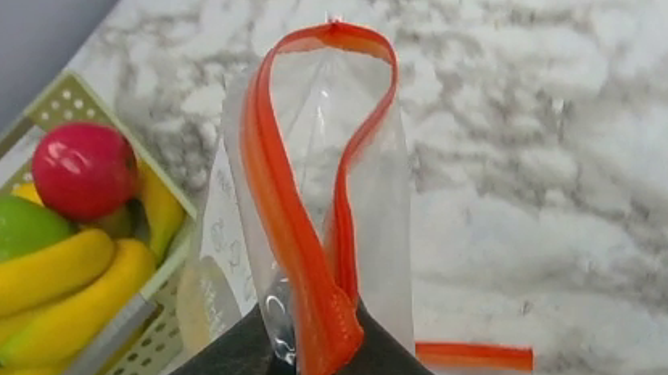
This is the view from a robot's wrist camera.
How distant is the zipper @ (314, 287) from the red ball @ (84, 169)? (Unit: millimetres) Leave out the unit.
414
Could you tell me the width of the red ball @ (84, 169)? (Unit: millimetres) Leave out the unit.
78
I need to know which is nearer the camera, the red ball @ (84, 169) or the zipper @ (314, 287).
zipper
